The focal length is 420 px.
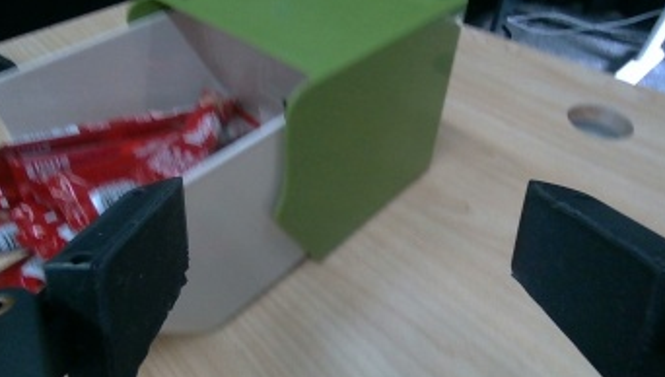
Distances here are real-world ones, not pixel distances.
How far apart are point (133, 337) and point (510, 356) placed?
8.14 inches

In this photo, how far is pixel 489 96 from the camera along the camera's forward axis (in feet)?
1.283

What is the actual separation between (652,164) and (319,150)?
0.277m

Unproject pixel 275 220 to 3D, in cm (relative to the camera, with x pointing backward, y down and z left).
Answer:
(-20.3, 1.5, 2.8)

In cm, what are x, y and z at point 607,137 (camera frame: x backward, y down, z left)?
(-35.2, -4.2, -22.1)

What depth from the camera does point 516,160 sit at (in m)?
0.330

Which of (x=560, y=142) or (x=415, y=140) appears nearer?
(x=415, y=140)

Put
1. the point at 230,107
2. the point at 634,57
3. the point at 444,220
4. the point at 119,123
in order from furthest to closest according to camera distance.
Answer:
the point at 634,57 > the point at 444,220 > the point at 230,107 > the point at 119,123

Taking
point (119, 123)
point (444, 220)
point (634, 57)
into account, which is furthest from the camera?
point (634, 57)

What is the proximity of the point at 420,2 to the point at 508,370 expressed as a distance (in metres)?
0.201

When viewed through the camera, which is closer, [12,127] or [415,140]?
[12,127]

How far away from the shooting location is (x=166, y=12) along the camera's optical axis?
0.807ft

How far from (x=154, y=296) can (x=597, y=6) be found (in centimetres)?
214.6

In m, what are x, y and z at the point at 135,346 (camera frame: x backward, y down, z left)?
(-0.069, 0.027, 0.033)

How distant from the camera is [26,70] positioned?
0.687 feet

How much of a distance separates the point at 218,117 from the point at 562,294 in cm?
19.1

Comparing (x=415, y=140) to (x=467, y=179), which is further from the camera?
(x=467, y=179)

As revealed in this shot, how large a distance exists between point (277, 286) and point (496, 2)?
5.171 feet

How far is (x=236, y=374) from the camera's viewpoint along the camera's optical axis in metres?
0.212

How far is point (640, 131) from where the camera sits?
35.7 centimetres

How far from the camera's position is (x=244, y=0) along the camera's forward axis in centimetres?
24.1

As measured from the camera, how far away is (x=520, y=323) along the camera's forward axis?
0.772 feet

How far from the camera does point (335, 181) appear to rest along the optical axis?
0.223 meters
